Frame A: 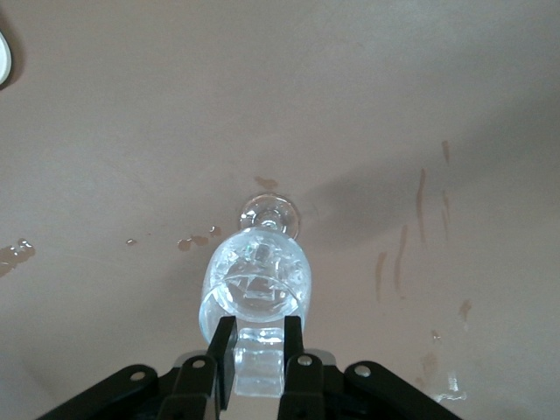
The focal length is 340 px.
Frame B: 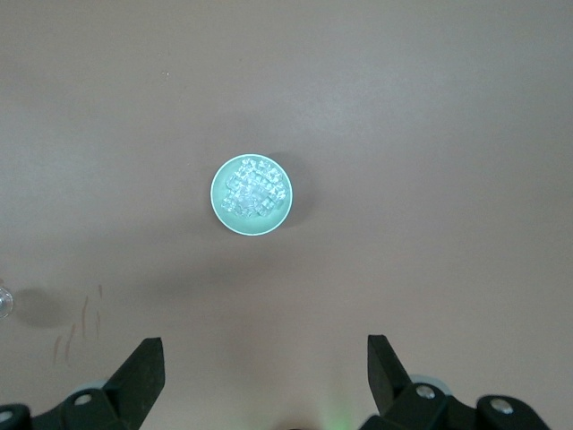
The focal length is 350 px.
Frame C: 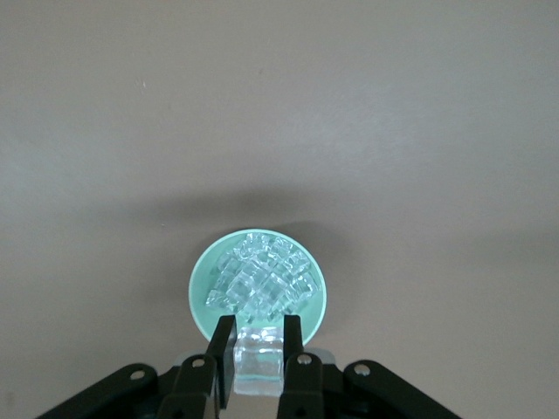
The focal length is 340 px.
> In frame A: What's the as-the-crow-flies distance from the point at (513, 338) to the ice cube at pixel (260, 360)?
40.8 cm
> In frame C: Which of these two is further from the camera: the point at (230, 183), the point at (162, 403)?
the point at (230, 183)
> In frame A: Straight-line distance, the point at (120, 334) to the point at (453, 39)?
51.0 cm
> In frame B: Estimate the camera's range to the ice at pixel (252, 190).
59.1 cm
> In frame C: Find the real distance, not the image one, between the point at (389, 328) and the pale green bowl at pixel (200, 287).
21.1 cm
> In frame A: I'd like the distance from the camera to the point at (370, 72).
34.1 cm
